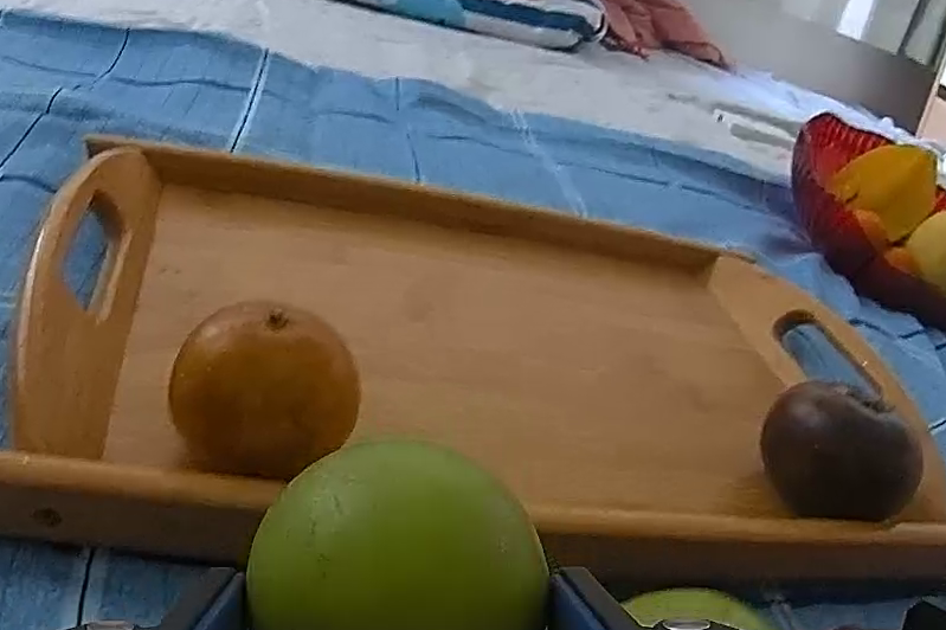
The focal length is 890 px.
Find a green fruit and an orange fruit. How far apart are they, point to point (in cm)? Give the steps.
Green fruit: pixel (394, 591), depth ≈ 12.9 cm
Orange fruit: pixel (263, 389), depth ≈ 22.9 cm
Gap in the image plane ≈ 4.5 cm
Depth gap = 22.9 − 12.9 = 10.0 cm
Distance = √(gap in the image plane² + depth gap²) = √(4.5² + 10.0²) = 11.0 cm
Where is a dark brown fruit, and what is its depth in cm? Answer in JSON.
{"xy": [840, 450], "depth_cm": 28.3}
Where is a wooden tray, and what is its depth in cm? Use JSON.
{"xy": [468, 287], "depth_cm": 39.9}
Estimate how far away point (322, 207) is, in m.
0.432
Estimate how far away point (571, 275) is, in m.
0.438
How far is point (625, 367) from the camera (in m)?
0.373
